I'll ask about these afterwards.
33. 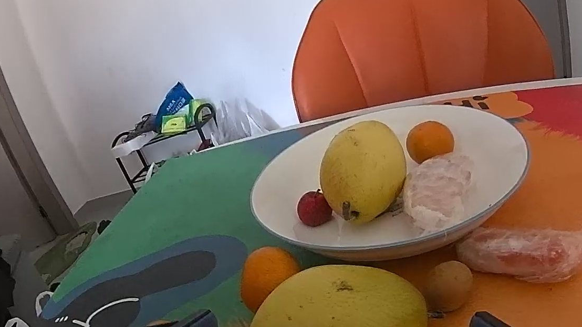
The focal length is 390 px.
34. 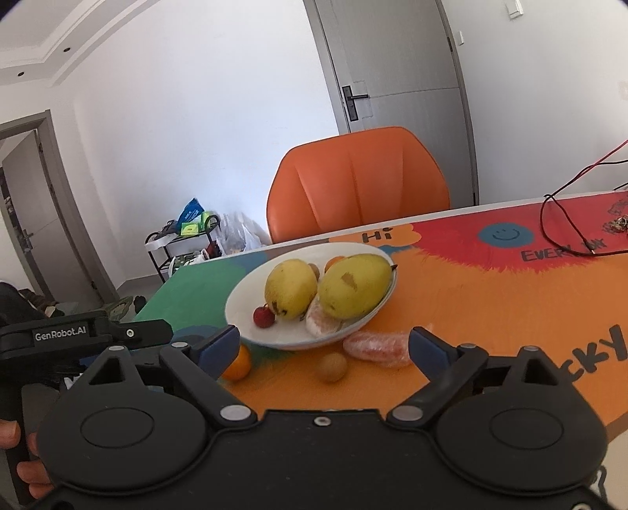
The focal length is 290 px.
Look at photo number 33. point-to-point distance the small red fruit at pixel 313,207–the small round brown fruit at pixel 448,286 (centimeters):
12.1
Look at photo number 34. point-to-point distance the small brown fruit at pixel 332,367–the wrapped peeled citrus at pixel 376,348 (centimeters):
4.1
